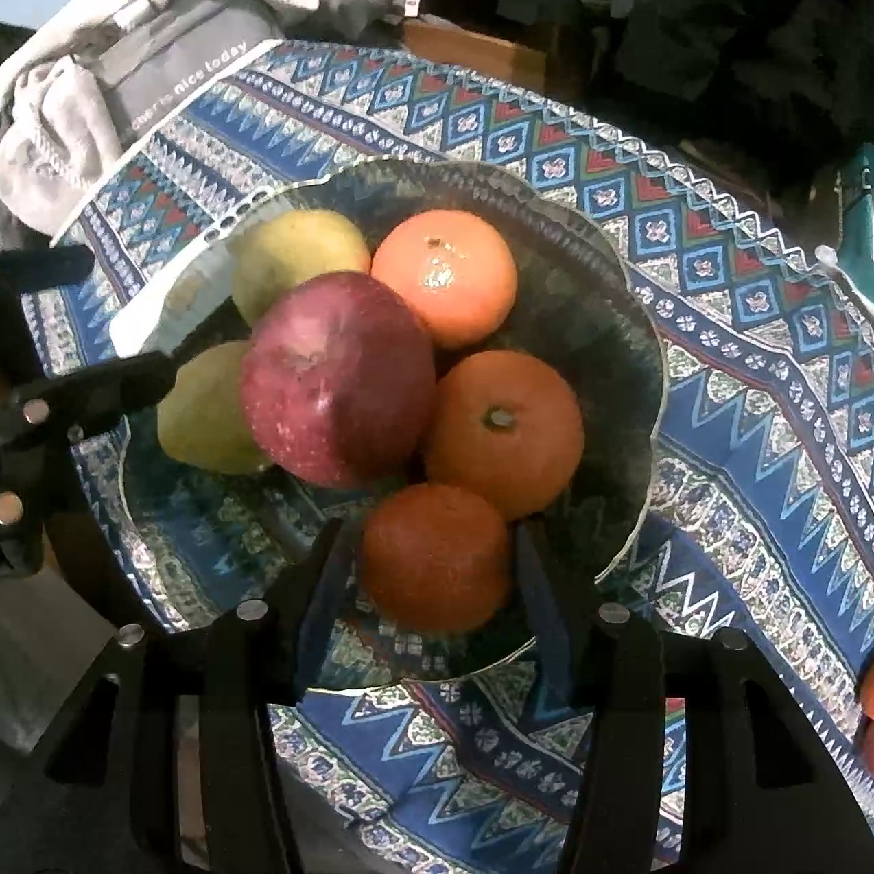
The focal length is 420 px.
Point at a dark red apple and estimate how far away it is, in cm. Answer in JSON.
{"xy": [337, 392], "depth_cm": 11.8}
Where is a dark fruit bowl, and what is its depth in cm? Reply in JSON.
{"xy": [218, 538], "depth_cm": 19.1}
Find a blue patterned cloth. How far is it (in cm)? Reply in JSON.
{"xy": [763, 481], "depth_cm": 14.3}
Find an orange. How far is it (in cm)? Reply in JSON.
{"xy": [447, 262], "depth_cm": 16.5}
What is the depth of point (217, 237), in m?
0.244
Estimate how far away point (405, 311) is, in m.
0.132
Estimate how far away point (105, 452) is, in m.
0.203
